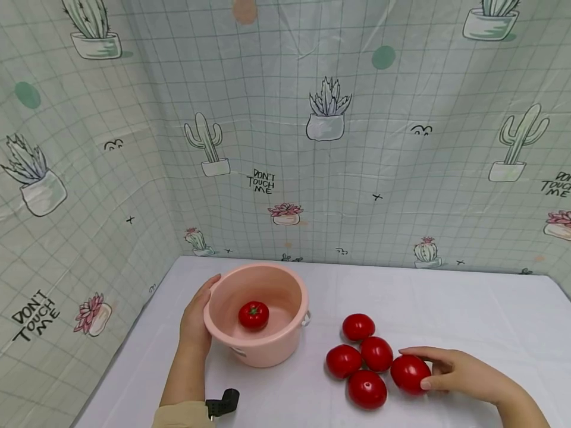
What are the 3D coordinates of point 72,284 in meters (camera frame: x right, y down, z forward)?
(-0.333, 0.123, 0.464)

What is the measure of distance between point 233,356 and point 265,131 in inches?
20.17

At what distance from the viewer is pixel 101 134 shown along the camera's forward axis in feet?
1.722

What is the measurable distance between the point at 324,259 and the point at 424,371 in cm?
37.5

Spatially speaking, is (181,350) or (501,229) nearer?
(181,350)

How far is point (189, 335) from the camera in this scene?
492mm

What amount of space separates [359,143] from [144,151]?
1.420 ft

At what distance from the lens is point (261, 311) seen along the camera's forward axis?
2.078 ft

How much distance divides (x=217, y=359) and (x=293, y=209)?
38.9 centimetres

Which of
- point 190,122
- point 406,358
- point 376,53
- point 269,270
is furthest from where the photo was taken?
point 269,270

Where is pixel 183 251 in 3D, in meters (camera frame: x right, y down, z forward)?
(-0.288, 0.117, 0.830)

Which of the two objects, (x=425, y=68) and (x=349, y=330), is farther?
(x=349, y=330)

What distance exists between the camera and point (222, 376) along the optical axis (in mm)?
571

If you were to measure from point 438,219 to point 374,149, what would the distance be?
10.16 inches

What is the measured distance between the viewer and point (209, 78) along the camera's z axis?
1.671 feet

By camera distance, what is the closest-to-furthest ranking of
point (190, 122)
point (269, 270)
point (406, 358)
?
point (406, 358) → point (190, 122) → point (269, 270)

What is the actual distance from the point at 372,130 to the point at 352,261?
1.325ft

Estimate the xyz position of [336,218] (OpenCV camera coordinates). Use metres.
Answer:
(0.122, 0.011, 0.693)

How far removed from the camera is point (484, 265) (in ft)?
2.438

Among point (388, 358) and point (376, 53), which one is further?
point (388, 358)

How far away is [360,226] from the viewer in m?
0.704

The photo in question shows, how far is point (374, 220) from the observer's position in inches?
27.10

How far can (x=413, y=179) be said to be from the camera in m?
0.602
